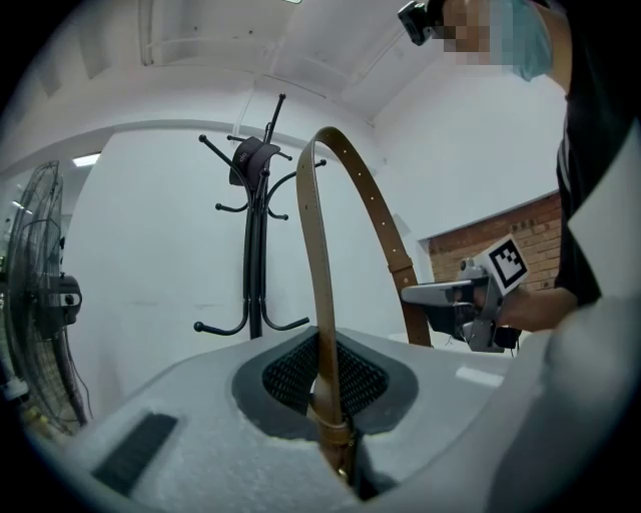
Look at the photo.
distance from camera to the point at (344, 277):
0.93 m
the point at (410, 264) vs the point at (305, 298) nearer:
The point at (410, 264)
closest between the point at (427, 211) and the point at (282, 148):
The point at (282, 148)
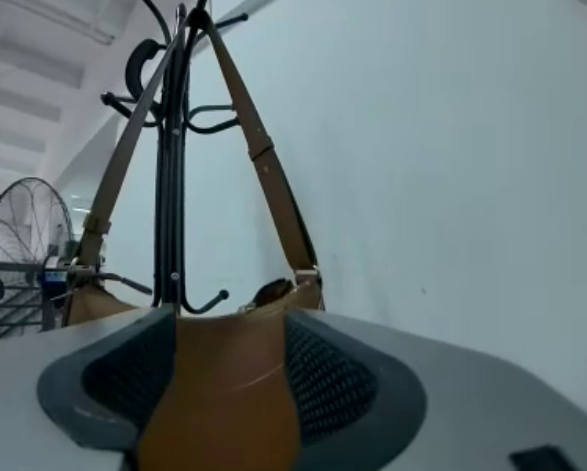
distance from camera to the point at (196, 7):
0.23 m
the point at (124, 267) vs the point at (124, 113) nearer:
The point at (124, 113)
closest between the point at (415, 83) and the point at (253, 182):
The point at (415, 83)
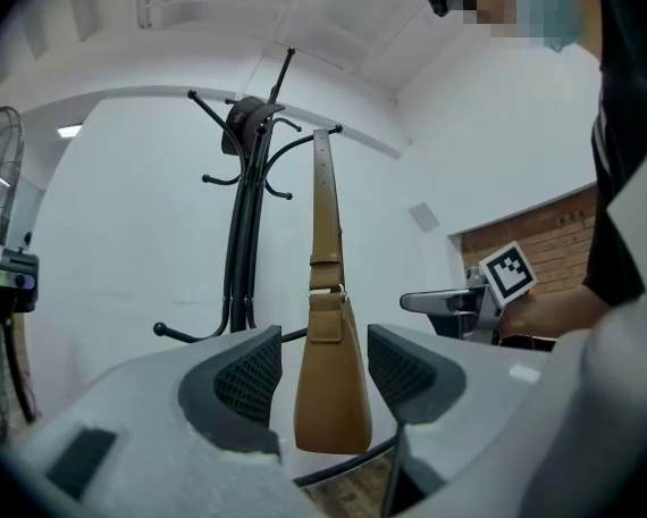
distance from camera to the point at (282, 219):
0.74 m
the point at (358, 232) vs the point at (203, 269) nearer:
The point at (203, 269)
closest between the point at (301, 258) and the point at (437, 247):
The point at (301, 258)
